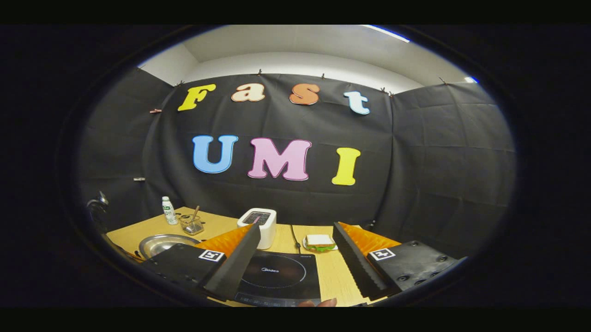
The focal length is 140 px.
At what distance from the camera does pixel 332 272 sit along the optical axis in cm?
33.6

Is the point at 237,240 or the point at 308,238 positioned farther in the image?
the point at 308,238

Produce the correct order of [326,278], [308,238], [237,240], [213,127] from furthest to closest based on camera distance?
[213,127]
[308,238]
[326,278]
[237,240]

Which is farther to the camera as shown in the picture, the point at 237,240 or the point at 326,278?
the point at 326,278

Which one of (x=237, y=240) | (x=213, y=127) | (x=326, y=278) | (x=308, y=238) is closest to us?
(x=237, y=240)

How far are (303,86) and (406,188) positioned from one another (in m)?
1.110

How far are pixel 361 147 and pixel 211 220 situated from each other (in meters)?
1.104

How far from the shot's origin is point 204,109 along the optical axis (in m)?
0.738

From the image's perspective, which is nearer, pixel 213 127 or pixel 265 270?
pixel 265 270

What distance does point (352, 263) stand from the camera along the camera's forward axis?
79 millimetres

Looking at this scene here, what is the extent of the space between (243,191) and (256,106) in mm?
674

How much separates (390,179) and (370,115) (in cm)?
55.4

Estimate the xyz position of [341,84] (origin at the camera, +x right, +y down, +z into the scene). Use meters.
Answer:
(0.362, -0.832, 0.805)

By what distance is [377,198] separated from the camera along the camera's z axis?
35.07 inches

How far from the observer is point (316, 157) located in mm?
855

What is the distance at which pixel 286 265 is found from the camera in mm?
356

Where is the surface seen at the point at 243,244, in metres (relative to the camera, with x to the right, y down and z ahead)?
(-0.043, 0.063, 0.095)

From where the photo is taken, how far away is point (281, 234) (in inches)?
24.68

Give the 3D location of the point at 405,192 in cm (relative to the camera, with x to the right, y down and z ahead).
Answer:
(76.3, 11.8, 72.3)

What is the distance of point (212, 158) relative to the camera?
84.5 cm

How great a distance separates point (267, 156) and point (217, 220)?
55.4 centimetres

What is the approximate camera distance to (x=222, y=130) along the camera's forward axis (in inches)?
32.65

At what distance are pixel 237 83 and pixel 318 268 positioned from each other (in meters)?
1.414
